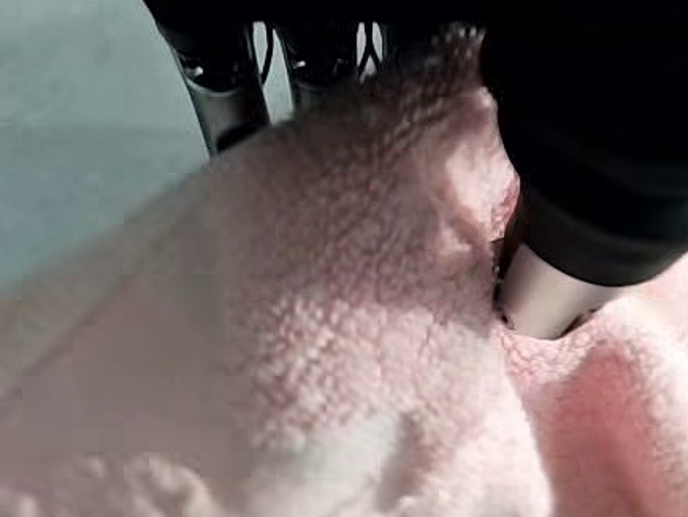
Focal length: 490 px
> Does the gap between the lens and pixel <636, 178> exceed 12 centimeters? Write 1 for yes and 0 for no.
0
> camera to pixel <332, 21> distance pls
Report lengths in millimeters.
82 millimeters
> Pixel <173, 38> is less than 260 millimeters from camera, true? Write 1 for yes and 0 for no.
1
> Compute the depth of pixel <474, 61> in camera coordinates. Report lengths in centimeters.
10.8 centimeters
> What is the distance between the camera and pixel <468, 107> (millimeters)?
113 millimeters
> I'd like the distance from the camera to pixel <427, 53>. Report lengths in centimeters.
11.2 centimeters
